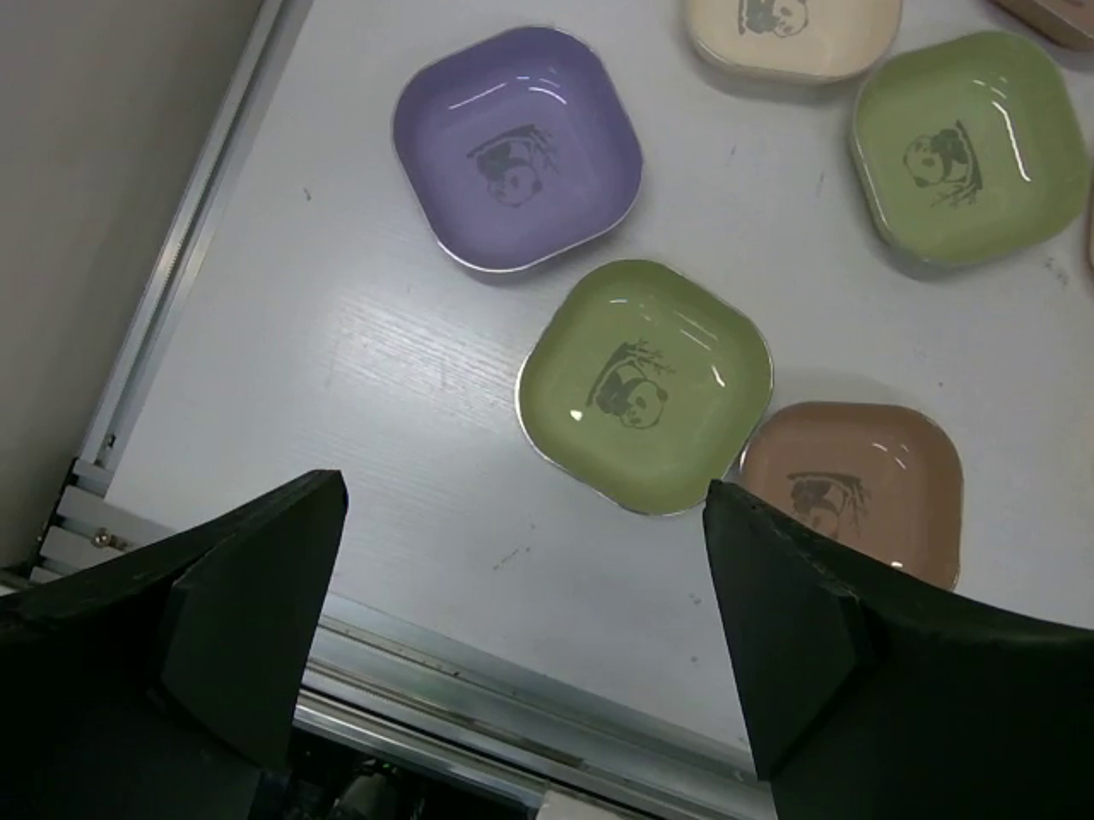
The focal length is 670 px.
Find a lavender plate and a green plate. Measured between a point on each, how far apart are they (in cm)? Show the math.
Lavender plate: pixel (518, 149), depth ≈ 45.1 cm
Green plate: pixel (643, 385), depth ≈ 44.9 cm
Difference across the image ≈ 18.0 cm
Depth difference = 45.1 - 44.9 = 0.2 cm
Distance = √(difference across the image² + depth difference²) = √(18.0² + 0.2²) = 18.0 cm
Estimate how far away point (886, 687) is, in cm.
6.9
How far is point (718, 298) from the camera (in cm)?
42.5
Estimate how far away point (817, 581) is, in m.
0.087
